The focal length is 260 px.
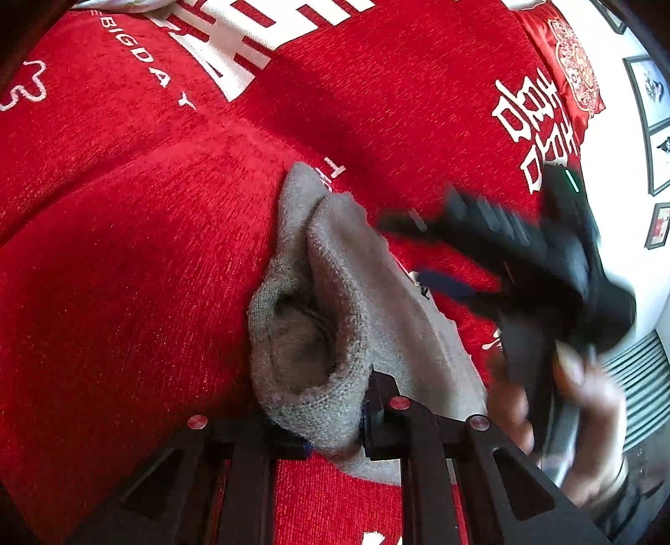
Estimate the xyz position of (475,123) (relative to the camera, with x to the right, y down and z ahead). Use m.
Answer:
(0.213, -0.252, 0.301)

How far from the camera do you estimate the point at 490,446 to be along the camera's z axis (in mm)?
55

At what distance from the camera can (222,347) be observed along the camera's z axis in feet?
0.31

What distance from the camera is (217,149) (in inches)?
7.24

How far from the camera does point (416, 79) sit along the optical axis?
0.885 feet

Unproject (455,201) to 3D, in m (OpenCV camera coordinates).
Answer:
(0.052, -0.038, 0.102)

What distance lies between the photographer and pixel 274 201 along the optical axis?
0.627 feet

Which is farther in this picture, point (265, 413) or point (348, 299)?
point (348, 299)

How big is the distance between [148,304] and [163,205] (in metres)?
0.06

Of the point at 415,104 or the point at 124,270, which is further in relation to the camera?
the point at 415,104

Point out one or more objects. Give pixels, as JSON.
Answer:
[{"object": "grey garment", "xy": [335, 302]}, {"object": "red blanket", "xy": [105, 273]}]

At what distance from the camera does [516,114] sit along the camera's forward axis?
0.29 metres

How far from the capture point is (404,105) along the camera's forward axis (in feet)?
0.92

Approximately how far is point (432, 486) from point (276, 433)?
0.05 metres

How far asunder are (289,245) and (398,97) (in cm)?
28.6

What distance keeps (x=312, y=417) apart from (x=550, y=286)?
4.61 inches

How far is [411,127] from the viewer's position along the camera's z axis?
0.29 meters

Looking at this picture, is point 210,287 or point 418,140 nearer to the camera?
point 210,287
